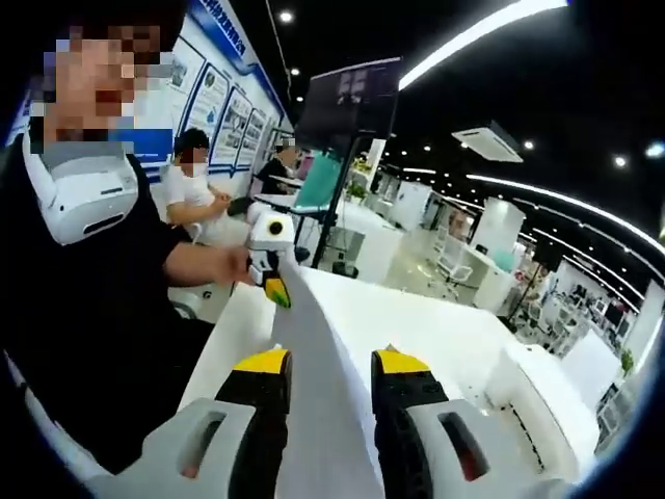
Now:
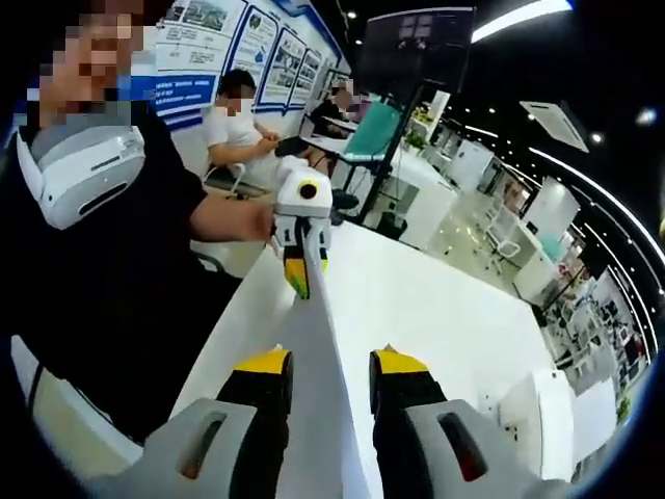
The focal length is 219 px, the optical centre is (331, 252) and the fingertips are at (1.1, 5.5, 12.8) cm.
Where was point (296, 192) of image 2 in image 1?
[266, 230]
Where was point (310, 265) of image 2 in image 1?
[287, 283]
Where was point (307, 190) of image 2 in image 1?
[275, 227]
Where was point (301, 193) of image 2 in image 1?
[271, 230]
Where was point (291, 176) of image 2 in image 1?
[261, 216]
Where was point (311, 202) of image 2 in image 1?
[278, 237]
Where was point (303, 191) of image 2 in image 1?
[272, 228]
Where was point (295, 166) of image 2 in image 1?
[263, 209]
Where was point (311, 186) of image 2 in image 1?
[278, 223]
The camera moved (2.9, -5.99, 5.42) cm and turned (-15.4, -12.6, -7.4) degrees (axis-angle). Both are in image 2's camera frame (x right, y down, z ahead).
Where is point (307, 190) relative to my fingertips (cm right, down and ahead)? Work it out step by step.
In image 1: (275, 227)
Lens distortion: small
Without the rotation = (275, 227) rotated by (15.4, 12.6, 7.4) degrees = (330, 161)
Disparity in y = 161 − 190 = -29 px
Pixels from centre = 161 − 252 = -91 px
Depth = (focal length × move down − pixels from centre × move ahead) ÷ disparity = (219 × (-5.99) − (-91) × 5.42) ÷ (-29) = (-1311.81 − (-493.22)) ÷ (-29) = -818.59 ÷ (-29) = 28.2 cm
Right of the camera ≈ -3.2 cm
Down from the camera ≈ -8.2 cm
Offset = (right, down, depth) − fingertips = (-3.2, -8.2, 28.2) − (1.1, 5.5, 12.8) = (-4.3, -13.7, 15.4) cm
Between the fingers? no
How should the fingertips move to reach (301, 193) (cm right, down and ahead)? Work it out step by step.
In image 1: (271, 230)
Lens distortion: small
Without the rotation = (271, 230) rotated by (15.4, 12.6, 7.4) degrees = (326, 164)
Disparity in y = 164 − 193 = -29 px
Pixels from centre = 164 − 252 = -88 px
Depth = (focal length × move down − pixels from centre × move ahead) ÷ disparity = (219 × (-5.99) − (-88) × 5.42) ÷ (-29) = (-1311.81 − (-476.96)) ÷ (-29) = -834.85 ÷ (-29) = 28.8 cm
Right of the camera ≈ -4.0 cm
Down from the camera ≈ -8.0 cm
Offset = (right, down, depth) − fingertips = (-4.0, -8.0, 28.8) − (1.1, 5.5, 12.8) = (-5.1, -13.5, 16.0) cm
Between the fingers? no
